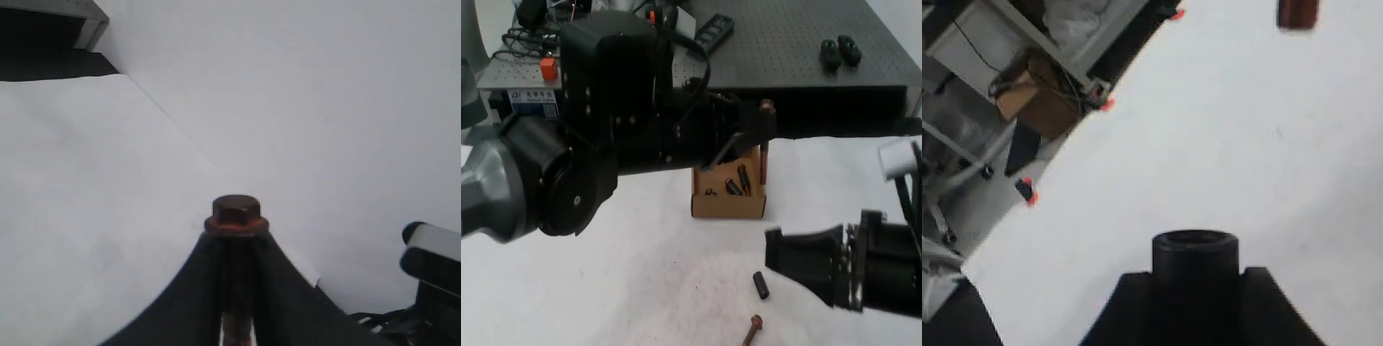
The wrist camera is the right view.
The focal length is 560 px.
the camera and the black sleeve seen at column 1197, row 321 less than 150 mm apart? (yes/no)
Yes.
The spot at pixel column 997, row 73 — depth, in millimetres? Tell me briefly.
Estimated at 2243 mm.
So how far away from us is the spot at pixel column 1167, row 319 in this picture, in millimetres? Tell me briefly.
The spot at pixel column 1167, row 319 sits about 107 mm away.
